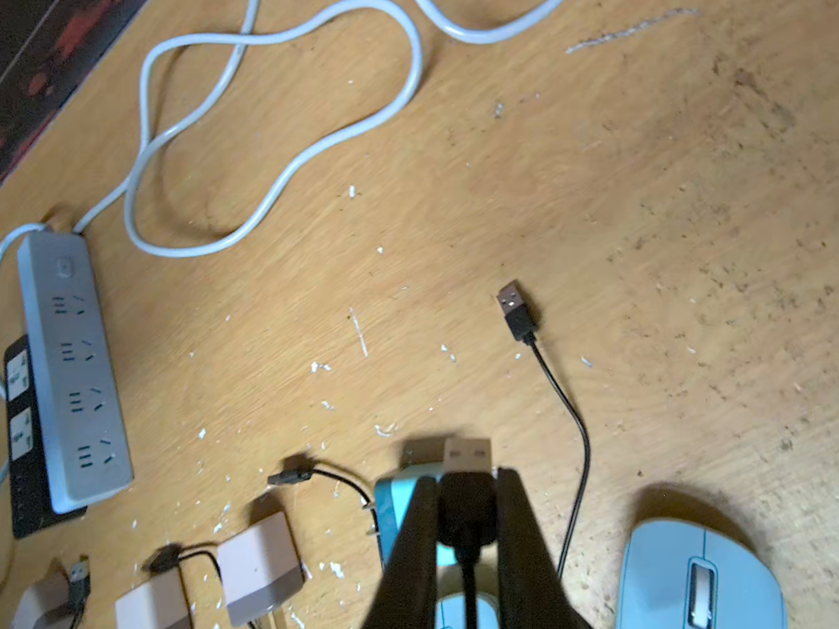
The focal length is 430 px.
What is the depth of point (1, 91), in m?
0.461
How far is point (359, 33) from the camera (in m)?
0.300
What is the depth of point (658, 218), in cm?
20.6
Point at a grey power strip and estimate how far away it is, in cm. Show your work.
Pixel: (70, 361)
Endpoints: (51, 232), (94, 502)
Apparent size = sqrt((94 - 51)**2 + (502 - 232)**2) = 273 px
Real size ~ 22.8 cm
Distance = focal length * real size / apparent size = 430 * 22.8 / 273 = 35.9 cm
